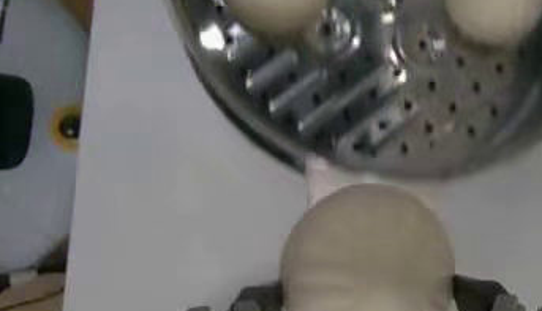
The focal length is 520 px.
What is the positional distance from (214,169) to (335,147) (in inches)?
7.04

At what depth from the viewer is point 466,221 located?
20.15 inches

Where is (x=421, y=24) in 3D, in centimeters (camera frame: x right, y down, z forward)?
(11.3, -9.9, 38.3)

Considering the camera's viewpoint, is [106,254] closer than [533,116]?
No

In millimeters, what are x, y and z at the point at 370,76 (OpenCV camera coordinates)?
(74, -58, 379)

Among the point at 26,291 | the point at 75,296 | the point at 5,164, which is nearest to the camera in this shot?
the point at 75,296

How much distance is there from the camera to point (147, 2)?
0.541 m

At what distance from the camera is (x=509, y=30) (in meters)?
0.352

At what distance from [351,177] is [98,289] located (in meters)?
0.309

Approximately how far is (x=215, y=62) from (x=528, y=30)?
0.228 m

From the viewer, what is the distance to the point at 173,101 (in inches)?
20.83

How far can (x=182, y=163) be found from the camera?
52.2cm

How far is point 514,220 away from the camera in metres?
0.511

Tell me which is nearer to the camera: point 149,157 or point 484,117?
point 484,117

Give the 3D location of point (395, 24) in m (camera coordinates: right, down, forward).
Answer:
(0.094, -0.098, 0.384)

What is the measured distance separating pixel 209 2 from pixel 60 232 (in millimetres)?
784

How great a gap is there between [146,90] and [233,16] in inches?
7.11

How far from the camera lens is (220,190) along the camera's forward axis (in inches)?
20.41

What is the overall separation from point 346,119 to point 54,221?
809 millimetres

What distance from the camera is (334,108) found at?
14.83 inches

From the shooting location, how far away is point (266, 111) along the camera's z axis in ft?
1.229

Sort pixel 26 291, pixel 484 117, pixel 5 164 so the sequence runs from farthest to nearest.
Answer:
pixel 26 291 → pixel 5 164 → pixel 484 117

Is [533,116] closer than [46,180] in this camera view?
Yes
